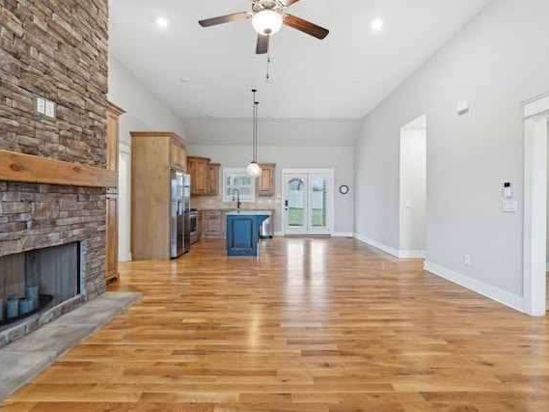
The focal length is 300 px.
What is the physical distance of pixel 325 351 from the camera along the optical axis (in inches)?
89.6

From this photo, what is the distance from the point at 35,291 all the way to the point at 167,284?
165cm

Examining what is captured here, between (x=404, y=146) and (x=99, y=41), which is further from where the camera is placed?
(x=404, y=146)

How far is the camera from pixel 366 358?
2.18 meters

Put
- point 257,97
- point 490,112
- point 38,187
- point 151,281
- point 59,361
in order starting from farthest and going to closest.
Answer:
1. point 257,97
2. point 151,281
3. point 490,112
4. point 38,187
5. point 59,361

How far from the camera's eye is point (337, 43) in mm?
4459

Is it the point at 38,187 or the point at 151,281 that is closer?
the point at 38,187

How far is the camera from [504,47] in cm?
335

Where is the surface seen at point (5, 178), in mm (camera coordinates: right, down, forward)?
(-1817, -183, 2052)

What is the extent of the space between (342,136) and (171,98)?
16.8 feet

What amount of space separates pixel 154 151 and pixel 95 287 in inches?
123

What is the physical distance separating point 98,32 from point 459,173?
481cm

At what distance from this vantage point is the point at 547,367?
2073mm

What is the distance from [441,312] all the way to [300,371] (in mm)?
1917

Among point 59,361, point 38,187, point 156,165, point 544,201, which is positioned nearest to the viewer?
point 59,361

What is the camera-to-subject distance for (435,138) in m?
4.77

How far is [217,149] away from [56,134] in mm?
7348

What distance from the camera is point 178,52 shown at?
4.76 metres

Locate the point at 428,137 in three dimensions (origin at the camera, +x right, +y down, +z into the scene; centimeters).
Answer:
(253, -112, 498)

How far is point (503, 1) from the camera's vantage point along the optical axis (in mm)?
3353

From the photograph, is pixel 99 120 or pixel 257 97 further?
pixel 257 97

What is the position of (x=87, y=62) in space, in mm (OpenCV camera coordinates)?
(-1947, -1496, 3162)

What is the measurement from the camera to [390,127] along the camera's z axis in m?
6.61
